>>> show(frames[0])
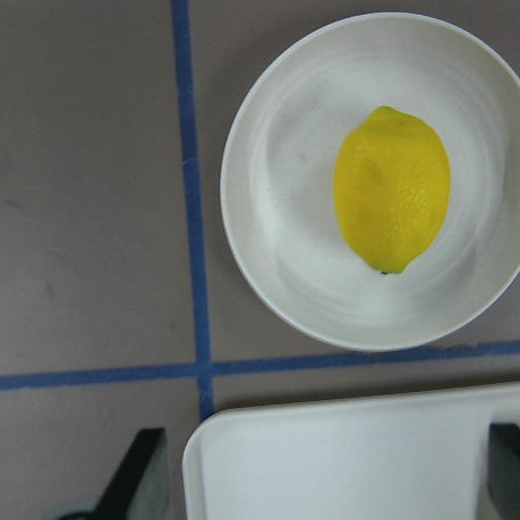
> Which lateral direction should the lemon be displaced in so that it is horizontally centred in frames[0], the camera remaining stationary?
left
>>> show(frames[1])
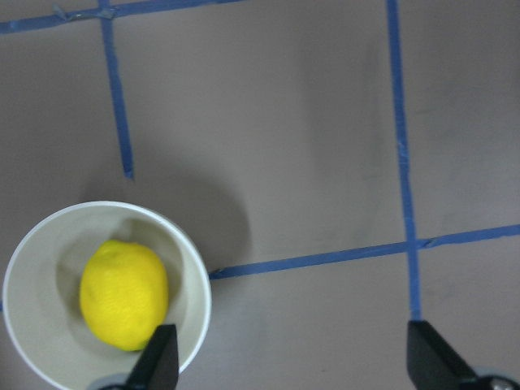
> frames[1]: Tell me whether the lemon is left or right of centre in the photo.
left
